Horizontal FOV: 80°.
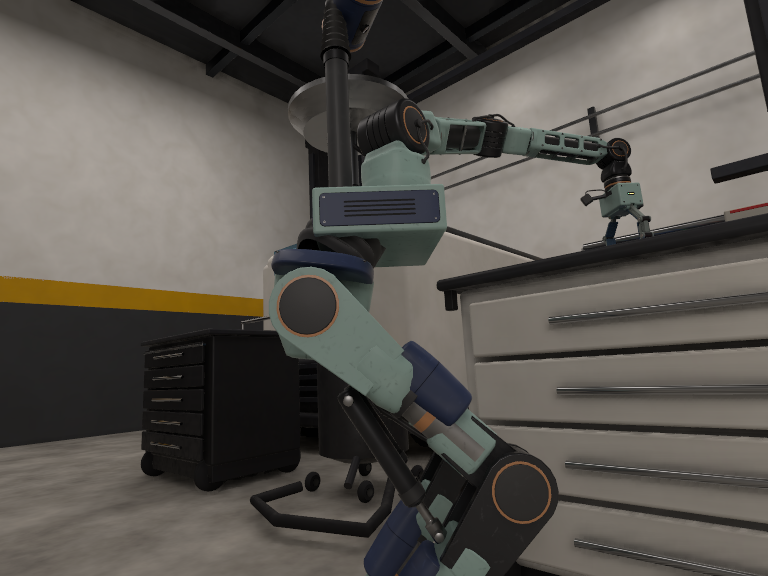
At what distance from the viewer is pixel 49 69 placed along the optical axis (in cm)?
535.7

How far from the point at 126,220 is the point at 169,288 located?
97.9 centimetres

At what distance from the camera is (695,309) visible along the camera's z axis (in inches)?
31.04

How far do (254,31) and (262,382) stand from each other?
5.358 metres

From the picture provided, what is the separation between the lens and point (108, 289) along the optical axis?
214.83 inches

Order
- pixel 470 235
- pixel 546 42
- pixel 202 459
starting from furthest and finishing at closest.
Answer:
1. pixel 546 42
2. pixel 470 235
3. pixel 202 459

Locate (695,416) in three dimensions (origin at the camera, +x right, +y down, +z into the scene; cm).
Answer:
(52.4, 21.6, 77.4)

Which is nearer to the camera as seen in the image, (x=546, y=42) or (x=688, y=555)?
(x=688, y=555)

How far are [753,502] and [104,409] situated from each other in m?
5.968

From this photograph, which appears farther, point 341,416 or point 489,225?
point 489,225

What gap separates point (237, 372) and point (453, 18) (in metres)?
5.837

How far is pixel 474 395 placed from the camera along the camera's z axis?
1101mm

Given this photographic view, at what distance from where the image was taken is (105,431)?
5.206 meters

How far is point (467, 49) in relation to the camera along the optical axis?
6.494 metres

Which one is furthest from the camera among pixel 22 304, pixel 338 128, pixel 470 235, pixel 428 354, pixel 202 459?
pixel 22 304

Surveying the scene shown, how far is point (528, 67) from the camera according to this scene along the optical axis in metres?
6.377

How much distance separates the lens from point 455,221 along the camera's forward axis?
22.819 ft

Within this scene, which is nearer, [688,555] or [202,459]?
[688,555]

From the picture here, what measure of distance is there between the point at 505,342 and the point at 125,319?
5.656 metres

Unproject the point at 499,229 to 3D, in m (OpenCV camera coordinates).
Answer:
(1.618, -0.819, 6.440)

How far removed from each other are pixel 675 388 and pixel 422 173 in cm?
56.9

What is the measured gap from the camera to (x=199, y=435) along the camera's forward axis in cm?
233.2

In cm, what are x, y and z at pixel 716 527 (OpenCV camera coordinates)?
(53.7, 38.7, 74.3)
